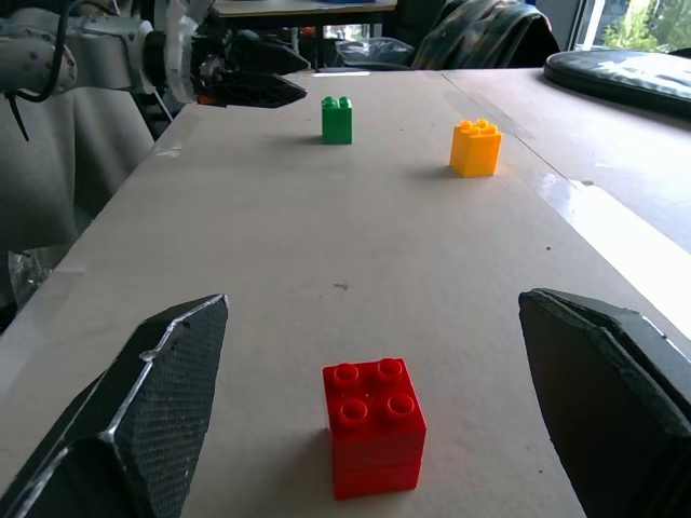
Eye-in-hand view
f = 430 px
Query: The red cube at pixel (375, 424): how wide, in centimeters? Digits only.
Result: 3.1
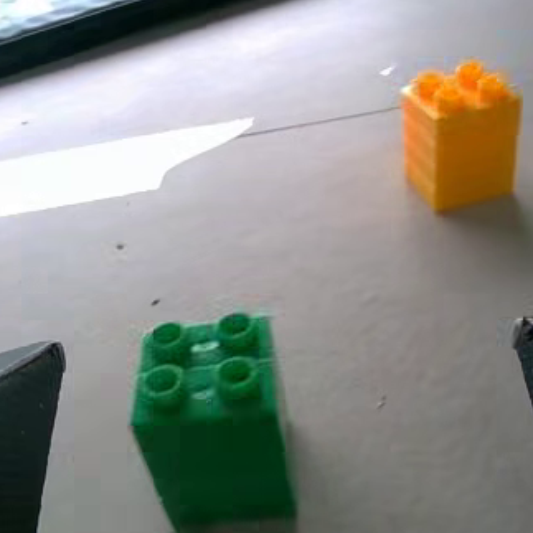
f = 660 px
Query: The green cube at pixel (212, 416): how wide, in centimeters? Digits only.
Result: 2.9
